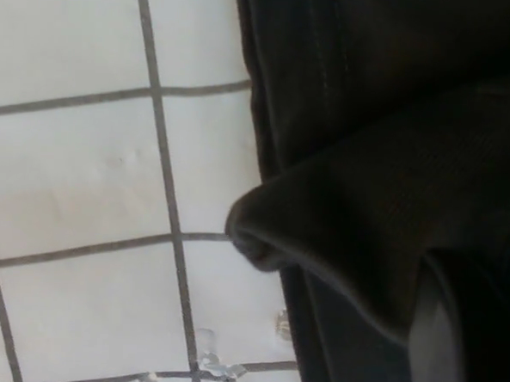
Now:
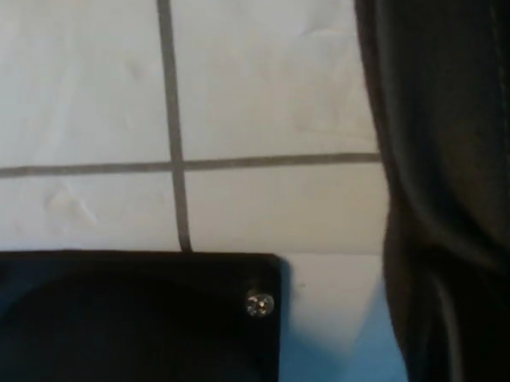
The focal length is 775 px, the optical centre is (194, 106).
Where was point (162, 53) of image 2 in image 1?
out of view
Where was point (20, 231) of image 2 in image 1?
out of view
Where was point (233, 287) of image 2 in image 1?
out of view
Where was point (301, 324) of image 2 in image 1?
out of view
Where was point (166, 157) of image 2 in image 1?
out of view
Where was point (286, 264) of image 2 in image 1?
out of view
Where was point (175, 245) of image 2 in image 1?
out of view
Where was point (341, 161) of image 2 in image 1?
out of view
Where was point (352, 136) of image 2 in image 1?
out of view
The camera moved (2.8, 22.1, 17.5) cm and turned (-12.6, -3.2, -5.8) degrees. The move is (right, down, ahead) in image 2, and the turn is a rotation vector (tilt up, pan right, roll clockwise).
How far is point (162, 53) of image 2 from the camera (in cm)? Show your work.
In image 1: out of view, so can't triangulate
Depth by eye: about 15.4 cm
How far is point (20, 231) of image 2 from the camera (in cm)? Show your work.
In image 1: out of view, so can't triangulate
Depth by eye: about 18.1 cm
